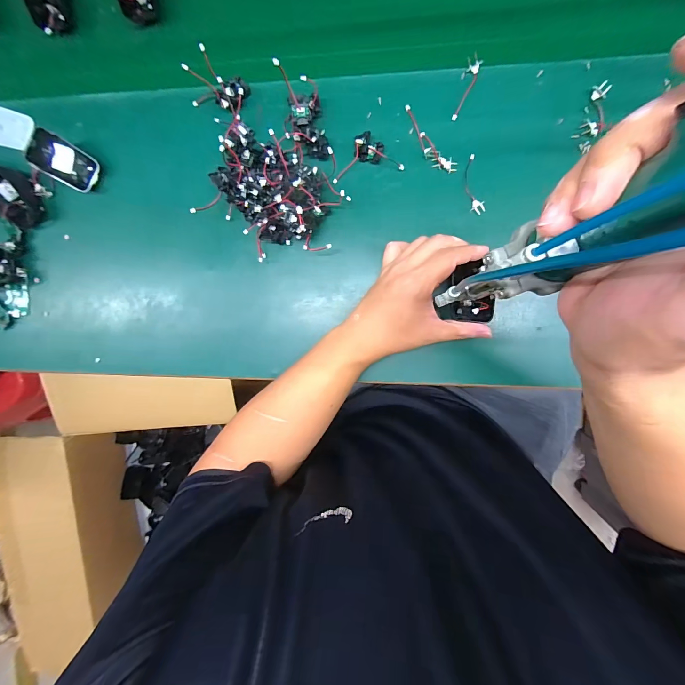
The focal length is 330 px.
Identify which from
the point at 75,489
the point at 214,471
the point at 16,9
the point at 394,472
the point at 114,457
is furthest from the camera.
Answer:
the point at 114,457

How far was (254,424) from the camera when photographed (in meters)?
0.35

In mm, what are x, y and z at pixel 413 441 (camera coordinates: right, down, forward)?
(81, 112, 370)

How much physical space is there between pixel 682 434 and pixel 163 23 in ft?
2.07

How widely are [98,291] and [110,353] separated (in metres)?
0.08

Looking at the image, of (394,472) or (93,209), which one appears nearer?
(394,472)

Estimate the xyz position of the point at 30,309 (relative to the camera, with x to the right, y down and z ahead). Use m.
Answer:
(-0.419, -0.044, 0.439)

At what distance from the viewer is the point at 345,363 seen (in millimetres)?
345

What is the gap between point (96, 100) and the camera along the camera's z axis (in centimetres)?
40.0

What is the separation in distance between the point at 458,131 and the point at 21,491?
0.93 meters

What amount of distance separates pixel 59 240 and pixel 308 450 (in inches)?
16.18

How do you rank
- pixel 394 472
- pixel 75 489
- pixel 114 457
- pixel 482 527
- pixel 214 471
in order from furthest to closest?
pixel 114 457 → pixel 75 489 → pixel 214 471 → pixel 394 472 → pixel 482 527

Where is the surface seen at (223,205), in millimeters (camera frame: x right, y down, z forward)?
(-143, -164, 391)

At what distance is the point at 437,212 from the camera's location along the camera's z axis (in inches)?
14.63

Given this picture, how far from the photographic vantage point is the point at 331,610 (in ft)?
0.63

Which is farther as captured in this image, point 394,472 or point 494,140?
point 494,140

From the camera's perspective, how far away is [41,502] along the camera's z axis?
63.5cm

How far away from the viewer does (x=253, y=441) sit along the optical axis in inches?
13.54

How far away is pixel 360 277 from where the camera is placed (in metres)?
0.39

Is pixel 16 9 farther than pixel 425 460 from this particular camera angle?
Yes

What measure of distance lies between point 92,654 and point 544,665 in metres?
0.26

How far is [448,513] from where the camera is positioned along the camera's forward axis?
25.7 centimetres

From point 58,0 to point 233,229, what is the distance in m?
0.33
